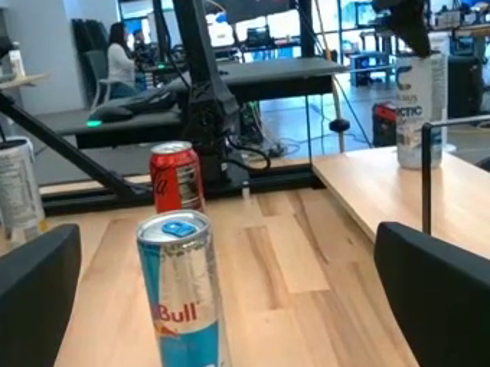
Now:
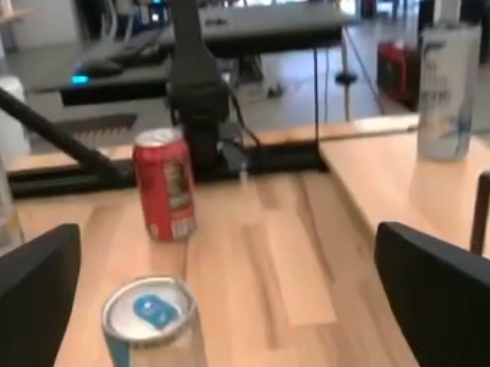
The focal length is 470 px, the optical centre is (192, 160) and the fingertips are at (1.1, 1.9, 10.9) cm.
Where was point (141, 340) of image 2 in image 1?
[170, 244]
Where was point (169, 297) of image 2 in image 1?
[189, 222]
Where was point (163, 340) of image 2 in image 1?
[186, 245]
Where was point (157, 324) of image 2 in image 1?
[181, 235]
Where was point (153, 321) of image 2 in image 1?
[177, 234]
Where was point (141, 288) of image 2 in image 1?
[167, 218]
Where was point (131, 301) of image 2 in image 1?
[160, 226]
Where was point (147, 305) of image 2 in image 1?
[172, 226]
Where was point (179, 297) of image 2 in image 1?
[197, 221]
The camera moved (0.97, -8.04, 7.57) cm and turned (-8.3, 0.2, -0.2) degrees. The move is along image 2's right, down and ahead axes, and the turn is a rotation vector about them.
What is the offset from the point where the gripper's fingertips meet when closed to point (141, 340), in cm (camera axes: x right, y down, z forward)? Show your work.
Same point in image 1: (170, 244)
Lens distortion: small
Corrected for the turn = (170, 244) rotated by (8.3, -0.2, 0.2) degrees = (169, 175)
Disparity in y = 175 - 340 = -165 px
Pixels from centre = 175 - 160 = 15 px
Depth = (focal length * move down - pixels from centre * move ahead) / disparity = (470 * (-8.04) - 15 * 7.57) / (-165) = (-3778.8 - 113.55) / (-165) = -3892.35 / (-165) = 23.6 cm
Right of the camera = (x - centre x) * depth / focal length = (141 - 192) * 23.6 / 470 = -2.6 cm
Down from the camera = (y - centre y) * depth / focal length = (340 - 160) * 23.6 / 470 = 9.0 cm
From the fingertips = (right, down, depth) - fingertips = (-2.6, 9.0, 23.6) - (1.1, 1.9, 10.9) = (-3.7, 7.1, 12.7) cm
Is that point where the fingertips would close? no
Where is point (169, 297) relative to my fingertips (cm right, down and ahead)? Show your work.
Same point in image 1: (189, 222)
Lens distortion: small
Corrected for the turn = (189, 222) rotated by (8.3, -0.2, 0.2) degrees = (187, 154)
Disparity in y = 154 - 297 = -143 px
Pixels from centre = 154 - 160 = -6 px
Depth = (focal length * move down - pixels from centre * move ahead) / disparity = (470 * (-8.04) - (-6) * 7.57) / (-143) = (-3778.8 - (-45.42)) / (-143) = -3733.38 / (-143) = 26.1 cm
Right of the camera = (x - centre x) * depth / focal length = (169 - 192) * 26.1 / 470 = -1.3 cm
Down from the camera = (y - centre y) * depth / focal length = (297 - 160) * 26.1 / 470 = 7.6 cm
From the fingertips = (right, down, depth) - fingertips = (-1.3, 7.6, 26.1) - (1.1, 1.9, 10.9) = (-2.4, 5.7, 15.2) cm
Is that point where the fingertips would close? no
